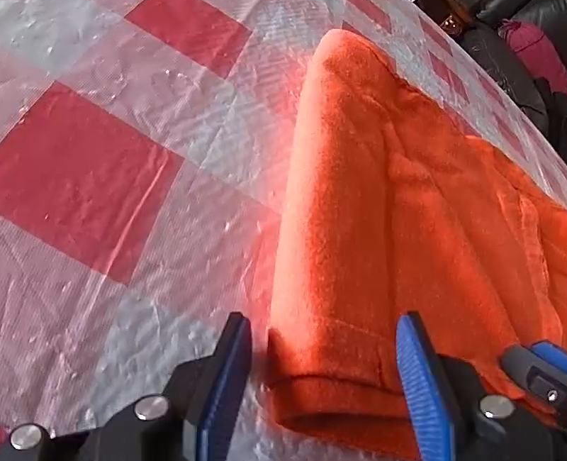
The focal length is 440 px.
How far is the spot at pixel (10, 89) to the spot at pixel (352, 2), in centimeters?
Approx. 32.4 cm.
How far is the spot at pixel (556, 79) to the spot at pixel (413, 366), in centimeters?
Approx. 121.6 cm.
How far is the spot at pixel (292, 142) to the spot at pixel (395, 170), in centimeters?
Approx. 5.3 cm.
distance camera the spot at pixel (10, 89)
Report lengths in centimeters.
Approx. 12.0 cm.
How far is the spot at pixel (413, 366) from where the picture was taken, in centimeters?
Approx. 9.9 cm.
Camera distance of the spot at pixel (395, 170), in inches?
Approx. 8.1 in.
